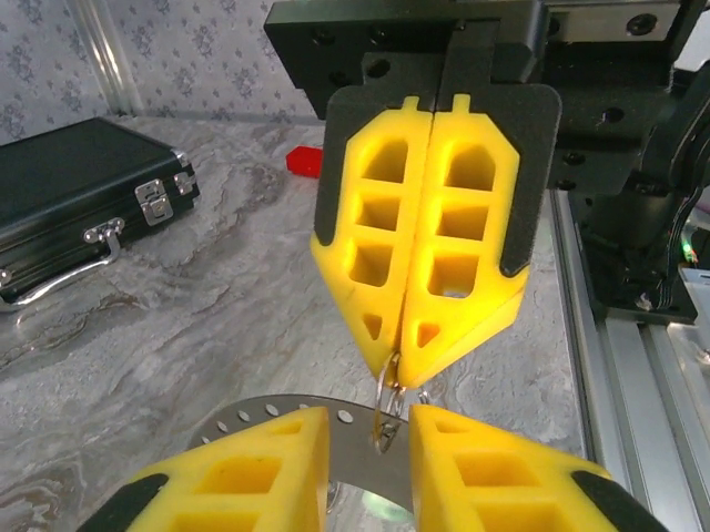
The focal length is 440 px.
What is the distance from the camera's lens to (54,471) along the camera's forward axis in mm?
250

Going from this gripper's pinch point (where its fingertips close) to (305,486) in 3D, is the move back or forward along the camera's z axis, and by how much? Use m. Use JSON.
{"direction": "back", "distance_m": 0.029}

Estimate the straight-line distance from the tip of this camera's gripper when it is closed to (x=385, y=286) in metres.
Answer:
0.03

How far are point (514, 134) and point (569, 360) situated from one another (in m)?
0.25

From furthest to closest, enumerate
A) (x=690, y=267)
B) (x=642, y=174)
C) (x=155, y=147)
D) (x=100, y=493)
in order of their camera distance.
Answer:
1. (x=155, y=147)
2. (x=690, y=267)
3. (x=642, y=174)
4. (x=100, y=493)

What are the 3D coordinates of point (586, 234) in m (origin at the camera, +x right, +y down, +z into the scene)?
(0.201, -0.029, 0.386)

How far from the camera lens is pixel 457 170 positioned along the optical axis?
0.10 meters

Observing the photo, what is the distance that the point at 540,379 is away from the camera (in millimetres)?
286

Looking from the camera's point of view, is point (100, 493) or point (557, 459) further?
point (100, 493)

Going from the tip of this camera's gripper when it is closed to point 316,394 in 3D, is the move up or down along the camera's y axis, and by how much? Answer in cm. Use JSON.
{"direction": "down", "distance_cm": 4.8}

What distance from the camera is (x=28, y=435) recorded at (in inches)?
10.60

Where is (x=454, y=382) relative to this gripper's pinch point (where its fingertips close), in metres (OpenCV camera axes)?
(0.060, 0.042, 0.193)

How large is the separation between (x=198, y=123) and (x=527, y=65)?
677 mm

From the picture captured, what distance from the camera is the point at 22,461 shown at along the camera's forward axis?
0.26m

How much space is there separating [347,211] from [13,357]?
34.3cm

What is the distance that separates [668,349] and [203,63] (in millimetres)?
760

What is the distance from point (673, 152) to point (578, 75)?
233 millimetres

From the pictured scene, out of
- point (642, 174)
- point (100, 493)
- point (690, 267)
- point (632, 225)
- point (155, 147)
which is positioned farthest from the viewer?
point (155, 147)

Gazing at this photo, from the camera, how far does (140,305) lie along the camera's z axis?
358 mm

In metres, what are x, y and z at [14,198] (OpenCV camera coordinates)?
(-0.296, -0.058, 0.369)

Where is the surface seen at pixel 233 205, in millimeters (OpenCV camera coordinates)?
(-139, -67, 476)

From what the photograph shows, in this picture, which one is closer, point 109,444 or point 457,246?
point 457,246

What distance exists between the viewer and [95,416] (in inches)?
10.91

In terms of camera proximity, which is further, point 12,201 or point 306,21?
point 12,201

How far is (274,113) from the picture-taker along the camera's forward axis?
0.75 meters

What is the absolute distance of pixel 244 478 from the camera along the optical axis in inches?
2.88

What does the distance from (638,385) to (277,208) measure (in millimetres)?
355
